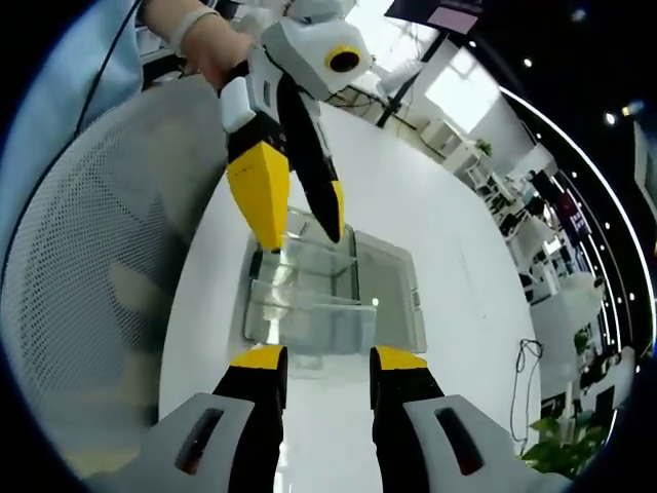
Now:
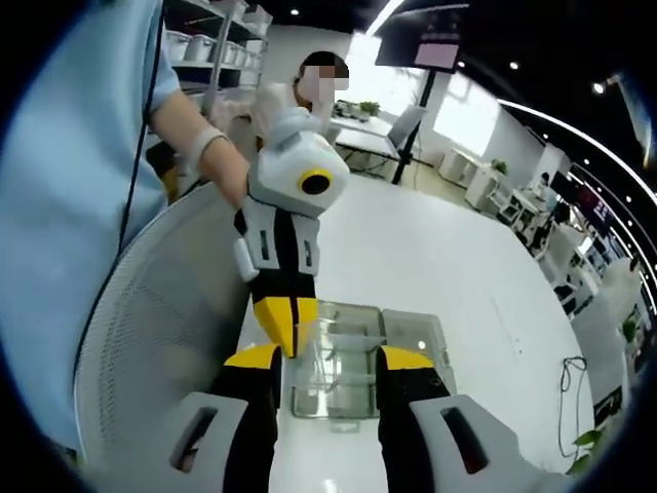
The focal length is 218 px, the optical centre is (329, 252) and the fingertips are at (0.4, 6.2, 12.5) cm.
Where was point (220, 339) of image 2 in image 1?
[168, 259]
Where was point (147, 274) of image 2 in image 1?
[102, 160]
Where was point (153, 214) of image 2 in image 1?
[122, 98]
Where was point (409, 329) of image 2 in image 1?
[380, 259]
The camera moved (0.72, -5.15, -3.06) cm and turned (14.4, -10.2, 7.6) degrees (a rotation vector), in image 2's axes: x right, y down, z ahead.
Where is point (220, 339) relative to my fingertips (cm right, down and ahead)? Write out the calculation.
In image 1: (168, 259)
Lens distortion: too large to triangulate
Estimated depth ~ 27.2 cm
Right of the camera ~ -15.9 cm
Down from the camera ~ 12.7 cm
From the fingertips = (right, down, depth) - fingertips = (-15.9, 12.7, 27.2) - (0.4, 6.2, 12.5) = (-16.3, 6.5, 14.7) cm
Between the fingers? no
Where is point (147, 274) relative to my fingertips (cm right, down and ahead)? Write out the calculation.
In image 1: (102, 160)
Lens distortion: too large to triangulate
Estimated depth ~ 18.1 cm
Right of the camera ~ -20.4 cm
Down from the camera ~ 2.5 cm
From the fingertips = (right, down, depth) - fingertips = (-20.4, 2.5, 18.1) - (0.4, 6.2, 12.5) = (-20.8, -3.7, 5.6) cm
Between the fingers? no
